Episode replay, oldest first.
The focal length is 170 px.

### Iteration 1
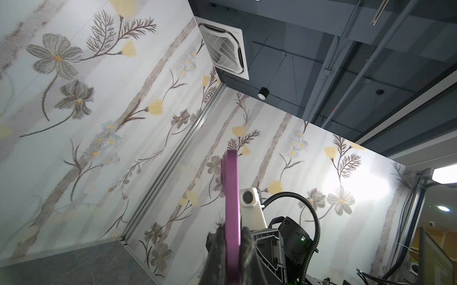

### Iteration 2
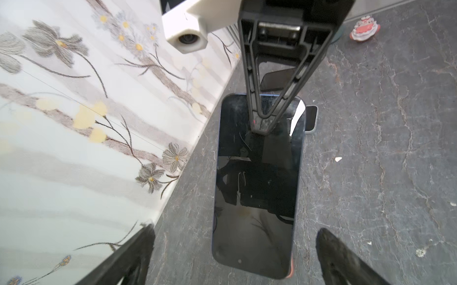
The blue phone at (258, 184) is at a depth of 5.5 inches.
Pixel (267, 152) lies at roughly 5.3 inches from the camera.
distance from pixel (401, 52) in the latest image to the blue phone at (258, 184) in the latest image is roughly 18.1 inches
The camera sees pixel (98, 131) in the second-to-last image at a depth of 22.3 inches.
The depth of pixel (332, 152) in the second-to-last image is 30.5 inches.
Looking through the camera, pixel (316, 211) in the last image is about 12.0 inches away.
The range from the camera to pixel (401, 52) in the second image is 13.5 inches.
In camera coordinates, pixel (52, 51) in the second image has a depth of 16.1 inches.
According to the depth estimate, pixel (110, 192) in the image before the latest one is 27.9 inches from the camera.
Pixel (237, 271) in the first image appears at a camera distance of 2.9 inches.
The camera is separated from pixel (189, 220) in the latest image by 19.1 inches.
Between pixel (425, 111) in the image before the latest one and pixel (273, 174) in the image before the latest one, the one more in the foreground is pixel (273, 174) in the image before the latest one.
